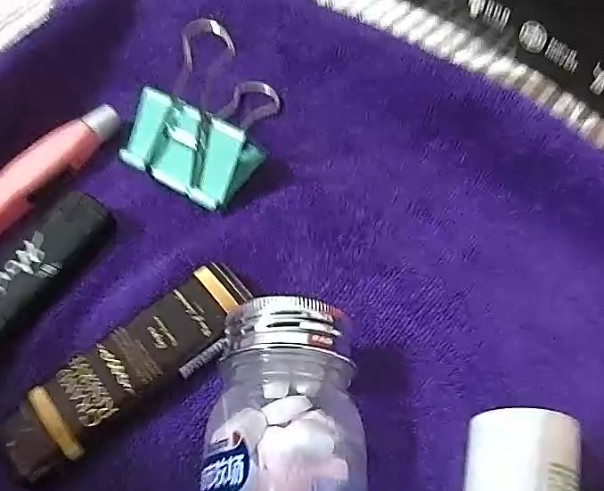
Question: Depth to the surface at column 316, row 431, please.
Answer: 4.0 inches

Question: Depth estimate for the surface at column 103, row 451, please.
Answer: 5.1 inches

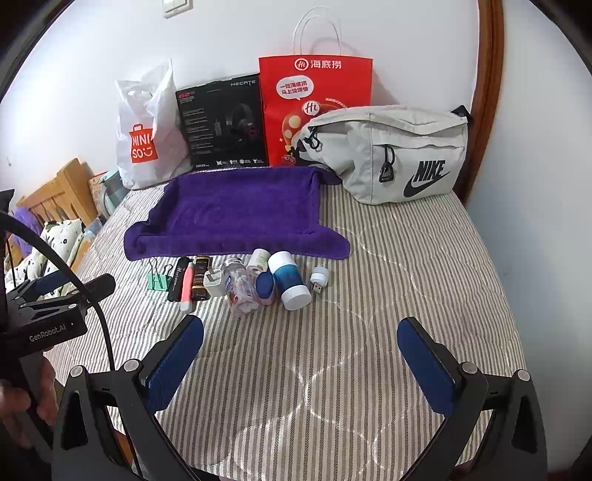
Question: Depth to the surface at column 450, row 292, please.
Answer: 11.4 inches

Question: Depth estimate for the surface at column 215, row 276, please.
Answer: 11.6 inches

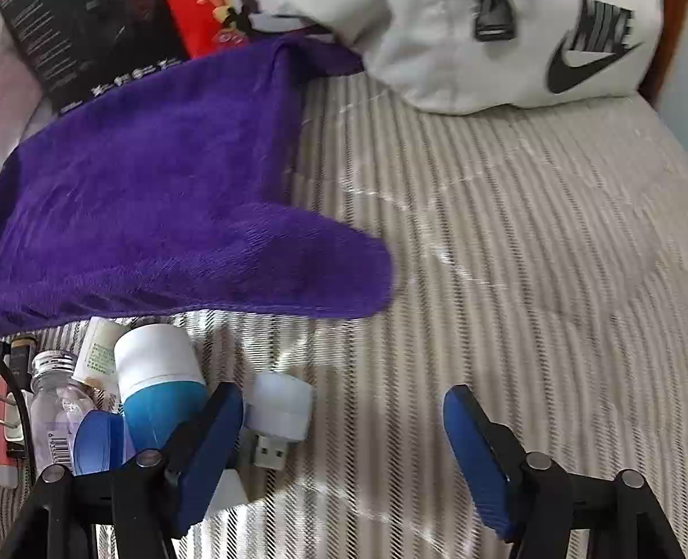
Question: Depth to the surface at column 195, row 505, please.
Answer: 2.5 inches

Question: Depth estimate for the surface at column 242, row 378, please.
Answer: 5.5 inches

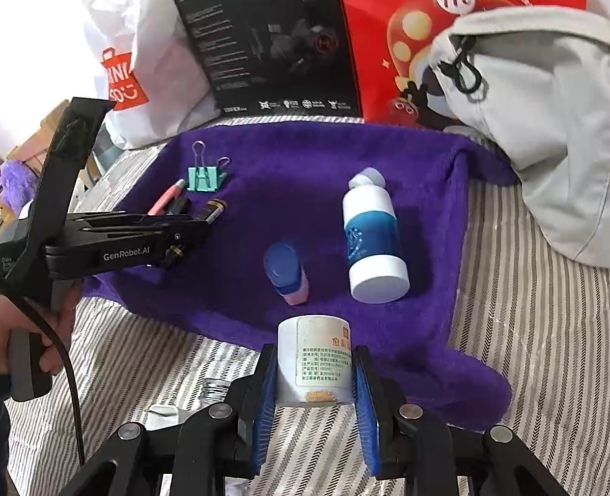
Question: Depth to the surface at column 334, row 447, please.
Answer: 5.7 inches

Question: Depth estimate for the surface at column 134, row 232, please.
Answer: 6.8 inches

